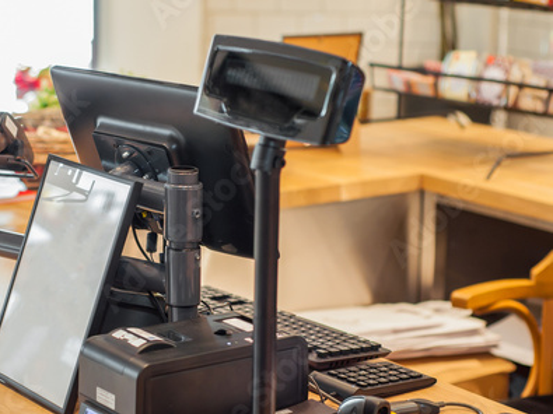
**At what distance from the camera does the black computer keyboard seen at (312,333) appear? (in cm)**
219 centimeters or so.

**What's the length of the vector from the black computer keyboard seen at (312,333) to the black device with buttons seen at (370,379)? (in cm)**
My estimate is 17 centimeters.

**how far apart the black metal pole stand seen at (182,241) and the point at (121,274)
(in cm)**
It's about 10 centimeters.

**So how far is the point at (157,395) from the point at (116,361)? (in cm)**
Roughly 6 centimeters.

**Depth to the black metal pole stand seen at (182,241), please. (in cm)**
Estimated at 192 centimeters.

**Could you check which is nearer to the camera, the point at (116,361) or the black device with buttons seen at (370,379)?**
The point at (116,361), I think.

